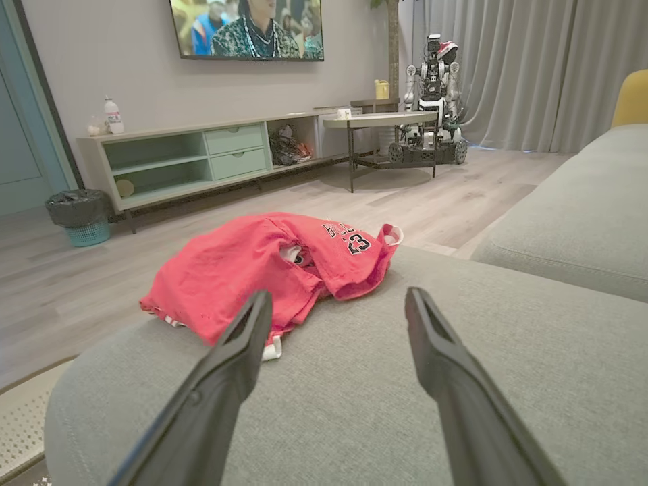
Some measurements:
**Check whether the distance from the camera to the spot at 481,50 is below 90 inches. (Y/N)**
N

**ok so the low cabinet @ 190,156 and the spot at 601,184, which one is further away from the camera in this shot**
The low cabinet @ 190,156 is the farther one.

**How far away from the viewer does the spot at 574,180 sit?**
Roughly 838 millimeters from the viewpoint.

